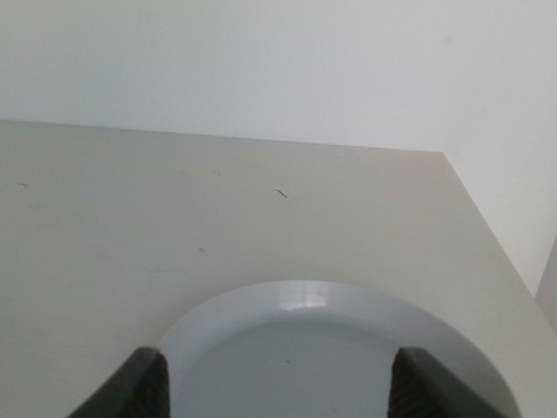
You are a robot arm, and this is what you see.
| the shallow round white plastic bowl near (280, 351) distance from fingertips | 24.5cm |
